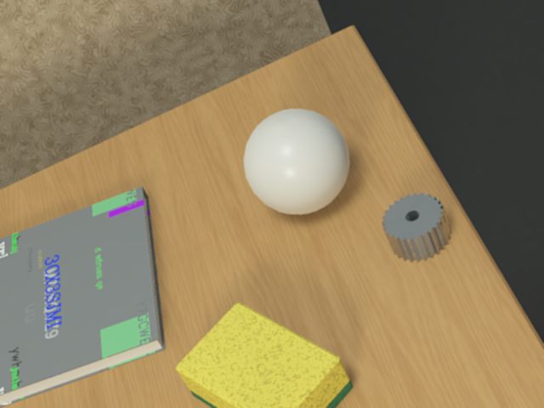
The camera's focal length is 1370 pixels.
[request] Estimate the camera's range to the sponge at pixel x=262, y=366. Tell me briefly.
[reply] Close to 76.2 centimeters.
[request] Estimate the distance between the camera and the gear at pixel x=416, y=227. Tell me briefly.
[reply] Roughly 80.7 centimeters.
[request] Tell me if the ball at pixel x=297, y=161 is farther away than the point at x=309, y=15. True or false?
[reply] False
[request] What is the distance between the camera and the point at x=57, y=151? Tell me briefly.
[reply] Approximately 143.5 centimeters.
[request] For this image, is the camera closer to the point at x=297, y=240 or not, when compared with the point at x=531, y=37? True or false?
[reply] True
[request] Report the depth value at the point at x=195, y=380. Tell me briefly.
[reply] Roughly 77.3 centimeters.
